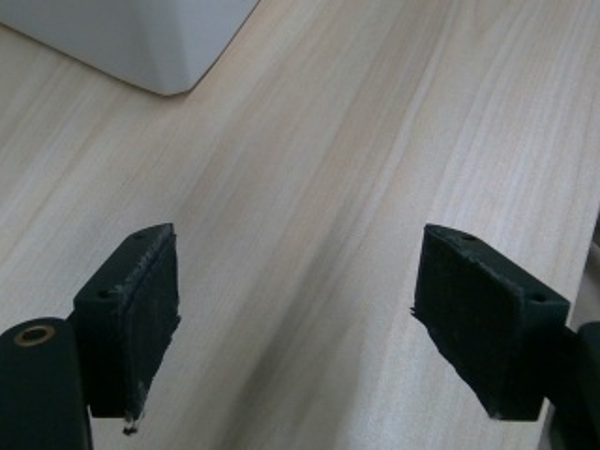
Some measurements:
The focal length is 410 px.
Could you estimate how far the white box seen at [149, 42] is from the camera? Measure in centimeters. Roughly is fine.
Somewhere near 13 centimeters.
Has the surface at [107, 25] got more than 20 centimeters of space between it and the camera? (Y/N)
N.
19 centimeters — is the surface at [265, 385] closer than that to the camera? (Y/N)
Y.
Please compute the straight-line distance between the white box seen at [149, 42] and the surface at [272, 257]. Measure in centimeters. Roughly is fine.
About 9 centimeters.
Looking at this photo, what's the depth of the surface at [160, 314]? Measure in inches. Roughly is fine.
Looks like 3 inches.
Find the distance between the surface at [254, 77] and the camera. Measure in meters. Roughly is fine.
Looks like 0.17 meters.
